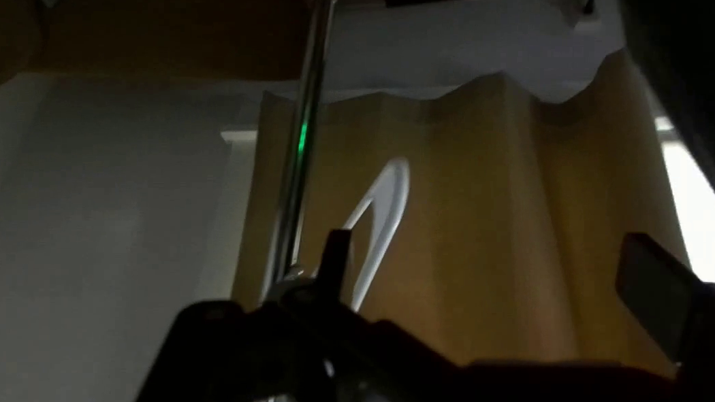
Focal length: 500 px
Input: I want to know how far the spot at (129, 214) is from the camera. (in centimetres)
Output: It's 131.9 cm away.
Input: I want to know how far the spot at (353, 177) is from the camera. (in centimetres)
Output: It's 115.9 cm away.
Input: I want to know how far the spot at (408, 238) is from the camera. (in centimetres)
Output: It's 107.3 cm away.
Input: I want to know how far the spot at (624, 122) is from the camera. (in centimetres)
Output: It's 104.4 cm away.
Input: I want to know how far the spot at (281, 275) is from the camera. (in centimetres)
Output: It's 41.0 cm away.
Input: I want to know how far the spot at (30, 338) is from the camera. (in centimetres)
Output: It's 118.0 cm away.
